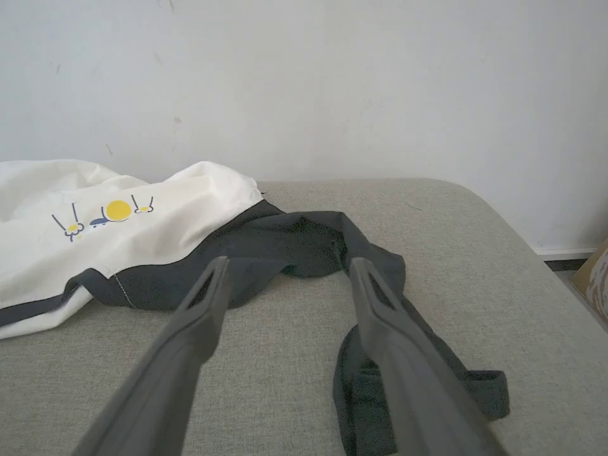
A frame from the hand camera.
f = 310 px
How far would I have to move to get from the point at (x=280, y=230) to the point at (x=186, y=63) in a straight line?
A: 25.3 inches
B: 11.9 inches
C: 5.6 inches
Answer: B: 11.9 inches
distance camera the point at (x=589, y=98)
A: 185.6 inches
B: 88.2 inches
C: 20.0 inches
D: 42.0 inches
Answer: C: 20.0 inches
Distance from camera: which is greater, the point at (x=311, y=81) or the point at (x=280, y=230)?
A: the point at (x=311, y=81)
B: the point at (x=280, y=230)
Answer: A: the point at (x=311, y=81)
Depth reading at the point at (x=75, y=103)?
A: 34.0 inches
B: 17.7 inches
C: 125.9 inches
D: 65.5 inches
Answer: B: 17.7 inches
